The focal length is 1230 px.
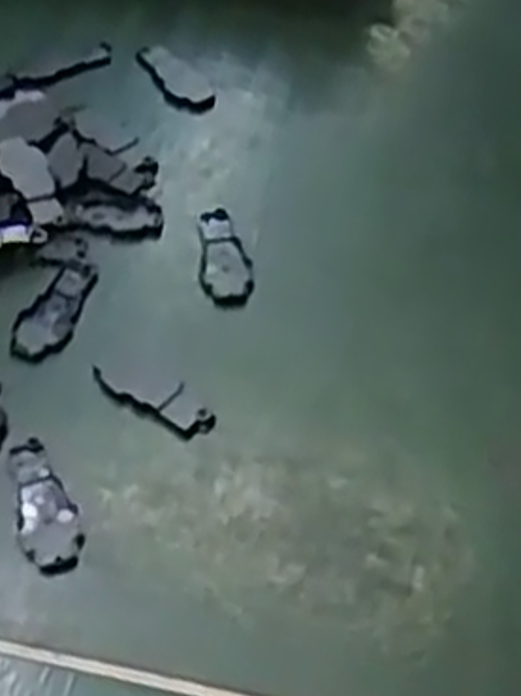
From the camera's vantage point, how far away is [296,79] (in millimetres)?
460

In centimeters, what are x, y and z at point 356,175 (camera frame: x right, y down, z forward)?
(3.4, -6.0, 42.8)

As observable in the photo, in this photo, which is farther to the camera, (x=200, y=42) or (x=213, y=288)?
(x=200, y=42)

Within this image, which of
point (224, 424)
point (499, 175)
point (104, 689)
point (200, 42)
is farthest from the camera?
point (200, 42)

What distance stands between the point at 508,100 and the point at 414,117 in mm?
37

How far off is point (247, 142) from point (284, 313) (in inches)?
3.20

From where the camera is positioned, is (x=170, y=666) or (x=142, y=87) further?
(x=142, y=87)

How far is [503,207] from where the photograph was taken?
42.2cm

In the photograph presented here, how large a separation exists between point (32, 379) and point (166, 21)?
0.638 ft

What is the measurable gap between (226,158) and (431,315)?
3.86 inches

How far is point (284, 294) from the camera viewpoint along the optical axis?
0.39 metres

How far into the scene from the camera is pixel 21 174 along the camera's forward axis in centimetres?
40.5

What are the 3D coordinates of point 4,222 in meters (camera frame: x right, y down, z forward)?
(-0.082, -0.040, 0.393)

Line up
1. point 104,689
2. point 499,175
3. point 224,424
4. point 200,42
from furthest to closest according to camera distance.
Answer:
point 200,42, point 499,175, point 224,424, point 104,689

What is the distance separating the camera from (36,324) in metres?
0.38

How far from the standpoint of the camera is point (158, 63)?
459 mm

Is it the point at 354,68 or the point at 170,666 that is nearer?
the point at 170,666

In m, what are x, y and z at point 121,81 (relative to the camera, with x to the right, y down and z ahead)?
(-0.052, -0.099, 0.454)

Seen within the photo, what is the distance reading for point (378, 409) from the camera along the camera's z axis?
35.7 cm

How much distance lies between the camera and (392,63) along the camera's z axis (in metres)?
0.47

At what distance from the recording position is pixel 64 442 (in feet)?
1.14

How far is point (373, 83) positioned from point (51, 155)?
0.13m

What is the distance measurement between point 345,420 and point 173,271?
0.08 meters
